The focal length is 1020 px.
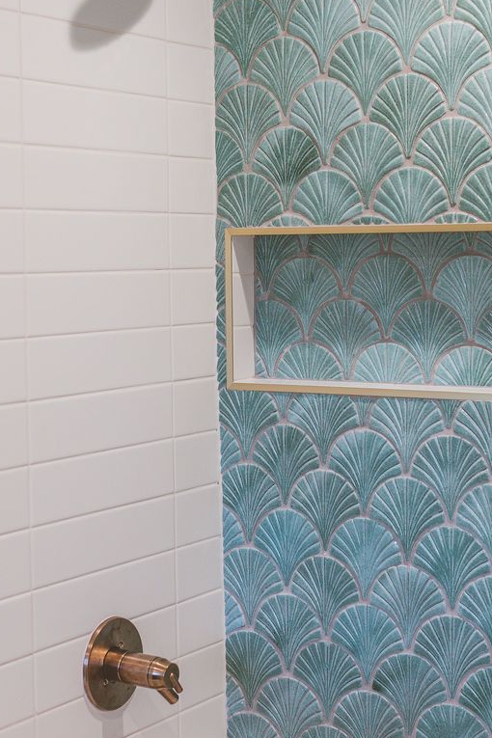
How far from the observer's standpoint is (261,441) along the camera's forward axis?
5.98 ft

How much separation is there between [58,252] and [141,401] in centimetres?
30

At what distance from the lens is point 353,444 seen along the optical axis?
173 centimetres

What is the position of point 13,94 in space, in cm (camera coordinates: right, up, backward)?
(-33, 39, -144)

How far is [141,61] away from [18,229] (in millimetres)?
398

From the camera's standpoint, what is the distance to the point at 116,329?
1.63 meters

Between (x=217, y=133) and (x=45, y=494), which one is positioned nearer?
(x=45, y=494)

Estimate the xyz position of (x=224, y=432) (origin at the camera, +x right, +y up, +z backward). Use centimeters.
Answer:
(-4, -12, -186)

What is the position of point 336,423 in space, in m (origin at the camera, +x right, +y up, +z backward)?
(0.15, -0.09, -1.74)

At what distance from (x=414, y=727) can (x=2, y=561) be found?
0.74 m

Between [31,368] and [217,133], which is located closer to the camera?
[31,368]

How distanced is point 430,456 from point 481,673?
0.35 m

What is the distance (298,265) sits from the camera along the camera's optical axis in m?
1.82

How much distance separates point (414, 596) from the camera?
5.50 ft

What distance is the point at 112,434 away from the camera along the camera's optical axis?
1621 mm

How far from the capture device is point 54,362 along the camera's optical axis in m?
1.52

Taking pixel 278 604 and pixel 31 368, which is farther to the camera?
pixel 278 604

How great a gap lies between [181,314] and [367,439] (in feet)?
1.26

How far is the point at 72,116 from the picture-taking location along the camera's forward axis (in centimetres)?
154

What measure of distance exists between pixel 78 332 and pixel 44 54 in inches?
16.1

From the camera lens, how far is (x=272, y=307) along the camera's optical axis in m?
1.86
